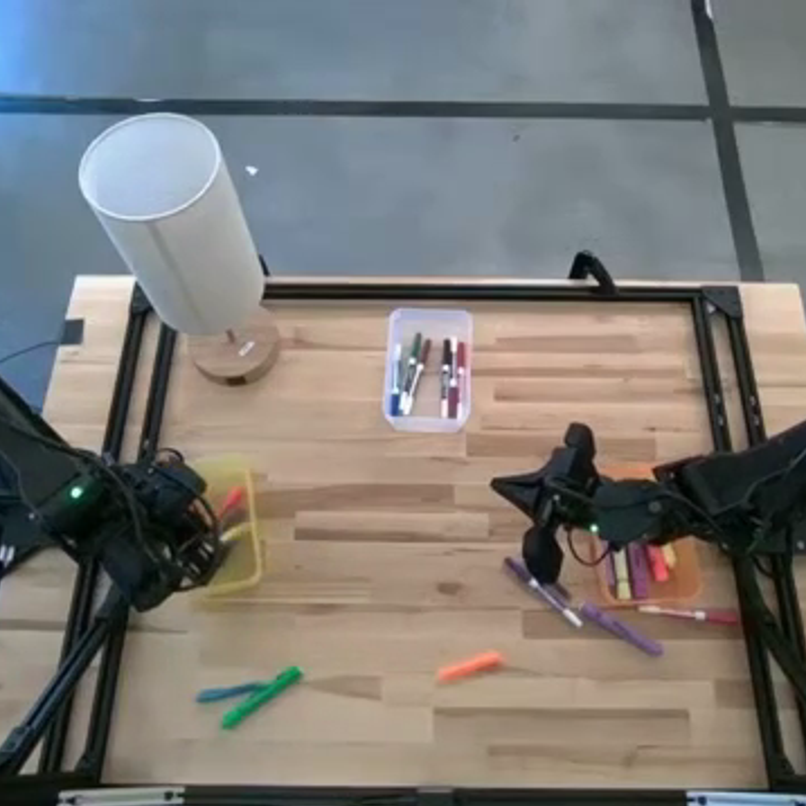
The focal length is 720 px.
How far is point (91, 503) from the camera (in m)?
0.706
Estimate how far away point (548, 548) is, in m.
0.771
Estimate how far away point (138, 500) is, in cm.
81.8
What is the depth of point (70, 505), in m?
0.698
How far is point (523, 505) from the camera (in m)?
0.849
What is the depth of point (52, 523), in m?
0.692
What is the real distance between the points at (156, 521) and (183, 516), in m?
0.036
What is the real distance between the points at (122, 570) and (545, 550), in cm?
43.6
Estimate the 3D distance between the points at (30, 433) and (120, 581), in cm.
17.4
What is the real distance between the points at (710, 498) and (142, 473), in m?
0.661
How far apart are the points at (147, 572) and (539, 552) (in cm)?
40.3
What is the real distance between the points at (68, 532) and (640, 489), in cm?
56.2
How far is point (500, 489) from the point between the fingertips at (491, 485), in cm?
2.0
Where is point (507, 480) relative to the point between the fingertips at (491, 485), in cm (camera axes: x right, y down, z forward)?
1.7, -0.7, -1.3
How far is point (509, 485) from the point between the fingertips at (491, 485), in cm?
2.4
